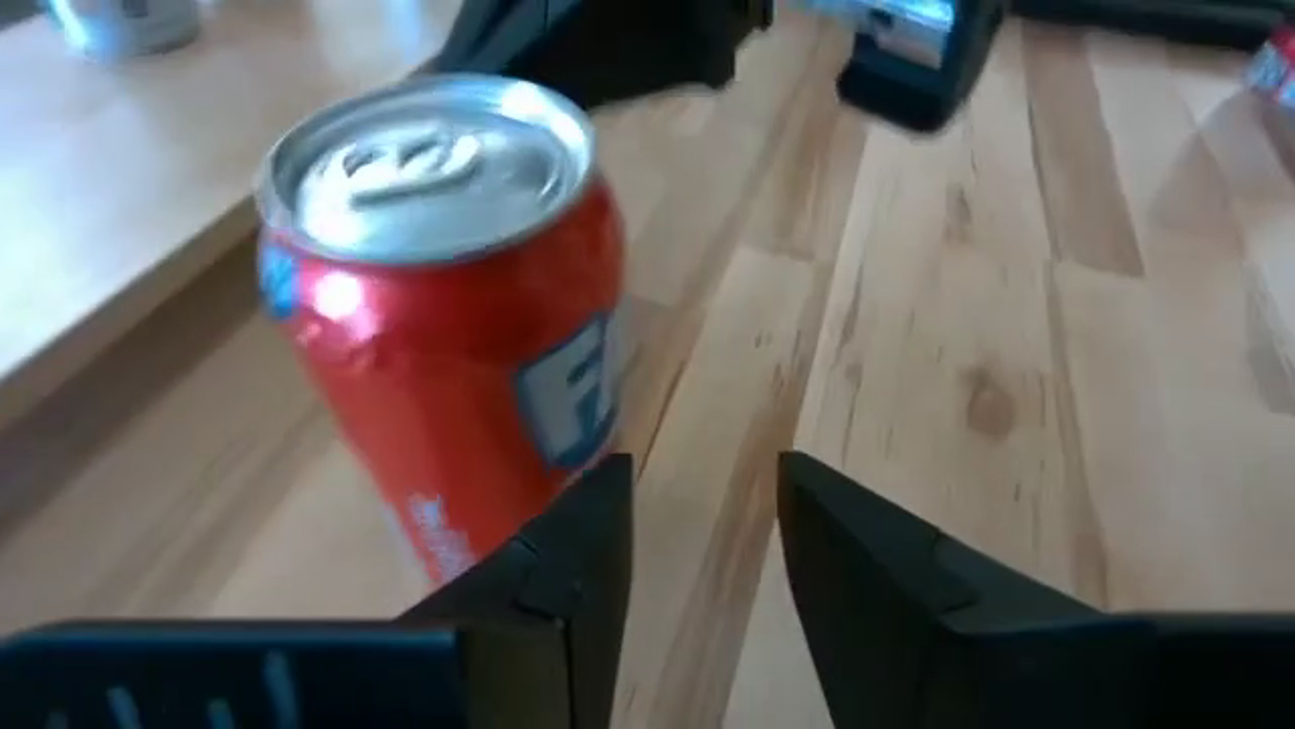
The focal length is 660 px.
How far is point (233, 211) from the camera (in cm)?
22.7
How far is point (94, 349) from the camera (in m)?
0.193
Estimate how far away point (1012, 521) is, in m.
0.206
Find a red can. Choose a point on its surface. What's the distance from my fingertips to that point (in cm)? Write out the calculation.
Where the fingertips would meet: pixel (712, 486), depth ~ 11.0 cm
Red can: pixel (442, 241), depth ~ 9.2 cm
Ahead = object depth - fingertip depth = 9.2 - 11.0 = -1.8 cm
Right of the fingertips ~ -3.9 cm
Down from the fingertips ~ -3.7 cm
Distance = sqrt(ahead**2 + right**2 + down**2) = sqrt((-1.8)**2 + (-3.9)**2 + (-3.7)**2) = 5.7 cm
